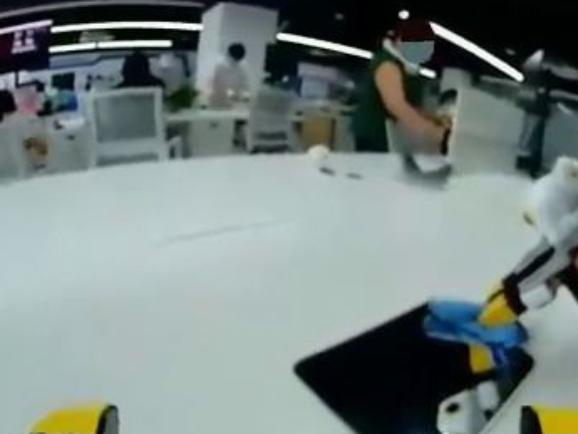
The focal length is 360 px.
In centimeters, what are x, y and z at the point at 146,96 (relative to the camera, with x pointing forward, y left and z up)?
(177.7, 78.5, 67.6)

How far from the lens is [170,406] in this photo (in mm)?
242

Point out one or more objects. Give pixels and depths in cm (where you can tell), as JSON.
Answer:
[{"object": "round white table", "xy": [139, 329], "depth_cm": 32.8}, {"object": "flat dark rectangular mirror", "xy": [399, 376]}]

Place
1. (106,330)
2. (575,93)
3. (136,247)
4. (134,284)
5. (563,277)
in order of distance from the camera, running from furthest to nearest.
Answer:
1. (575,93)
2. (136,247)
3. (134,284)
4. (106,330)
5. (563,277)

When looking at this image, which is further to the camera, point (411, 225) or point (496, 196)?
point (496, 196)

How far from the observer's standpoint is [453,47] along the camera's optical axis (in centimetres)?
516.9

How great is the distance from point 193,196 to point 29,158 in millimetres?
1557

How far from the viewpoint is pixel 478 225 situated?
2.432ft

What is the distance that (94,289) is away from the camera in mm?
387

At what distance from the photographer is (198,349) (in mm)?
311

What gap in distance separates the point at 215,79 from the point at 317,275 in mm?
3798

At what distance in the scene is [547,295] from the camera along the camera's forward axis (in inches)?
11.13

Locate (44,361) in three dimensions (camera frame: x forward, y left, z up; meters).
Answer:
(0.260, 0.237, -0.129)

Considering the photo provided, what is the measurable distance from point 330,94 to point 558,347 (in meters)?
5.784

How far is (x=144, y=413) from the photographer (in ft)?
0.760

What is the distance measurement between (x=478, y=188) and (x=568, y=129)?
16.604ft

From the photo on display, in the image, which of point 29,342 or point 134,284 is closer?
point 29,342

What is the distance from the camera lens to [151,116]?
72.52 inches
